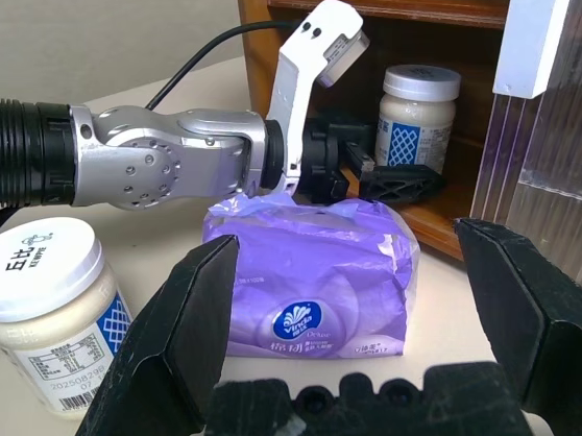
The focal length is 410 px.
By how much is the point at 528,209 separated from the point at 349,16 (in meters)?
0.144

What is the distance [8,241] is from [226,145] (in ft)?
0.374

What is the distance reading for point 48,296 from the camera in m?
0.164

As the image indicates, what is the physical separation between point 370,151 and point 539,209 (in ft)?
0.368

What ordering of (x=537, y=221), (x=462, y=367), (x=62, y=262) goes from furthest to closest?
(x=537, y=221) > (x=62, y=262) > (x=462, y=367)

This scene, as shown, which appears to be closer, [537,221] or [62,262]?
[62,262]

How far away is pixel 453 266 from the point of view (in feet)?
0.929

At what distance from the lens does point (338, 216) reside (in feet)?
0.729

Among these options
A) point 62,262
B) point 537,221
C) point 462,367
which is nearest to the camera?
point 462,367

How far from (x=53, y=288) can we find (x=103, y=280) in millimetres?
26

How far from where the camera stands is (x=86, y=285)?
17.5 cm

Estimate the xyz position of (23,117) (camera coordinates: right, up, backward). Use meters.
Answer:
(-0.124, 0.047, -0.189)

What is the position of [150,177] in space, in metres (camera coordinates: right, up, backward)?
(-0.073, 0.021, -0.215)

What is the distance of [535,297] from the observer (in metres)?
0.070

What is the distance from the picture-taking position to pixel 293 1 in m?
0.283

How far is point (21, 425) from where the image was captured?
0.638 ft

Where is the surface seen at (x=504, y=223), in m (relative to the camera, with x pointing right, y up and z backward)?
(0.124, -0.003, -0.237)

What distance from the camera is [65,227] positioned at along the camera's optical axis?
0.195 metres

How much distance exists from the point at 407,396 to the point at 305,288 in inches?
5.02

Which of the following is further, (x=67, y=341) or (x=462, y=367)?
(x=67, y=341)

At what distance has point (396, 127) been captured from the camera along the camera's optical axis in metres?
0.267

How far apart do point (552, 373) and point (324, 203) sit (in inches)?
8.27
